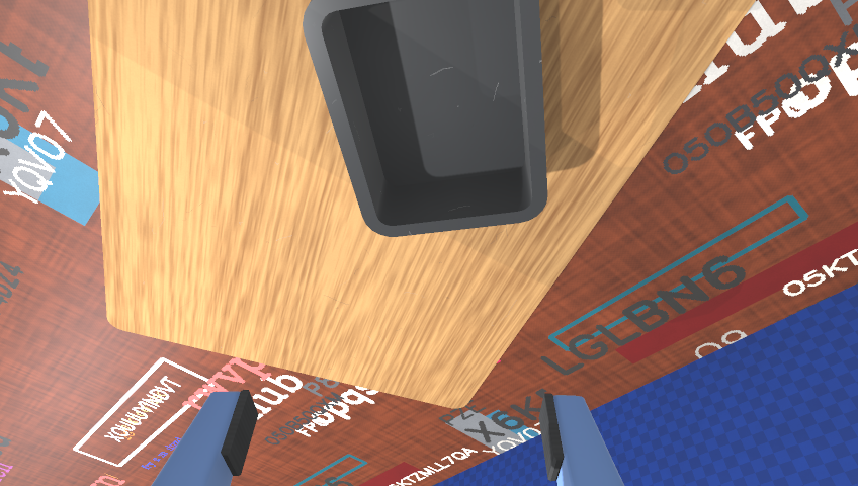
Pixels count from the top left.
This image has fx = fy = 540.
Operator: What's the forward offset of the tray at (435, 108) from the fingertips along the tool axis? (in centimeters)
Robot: 15.9cm.
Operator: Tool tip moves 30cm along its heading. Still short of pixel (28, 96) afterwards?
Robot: No.
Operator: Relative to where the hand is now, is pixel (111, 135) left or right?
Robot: Left.
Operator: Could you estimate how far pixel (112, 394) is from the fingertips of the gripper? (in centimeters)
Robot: 39.0cm.
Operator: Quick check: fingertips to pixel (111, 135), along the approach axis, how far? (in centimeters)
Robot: 16.5cm.
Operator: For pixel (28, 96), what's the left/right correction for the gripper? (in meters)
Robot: Left 0.189m.
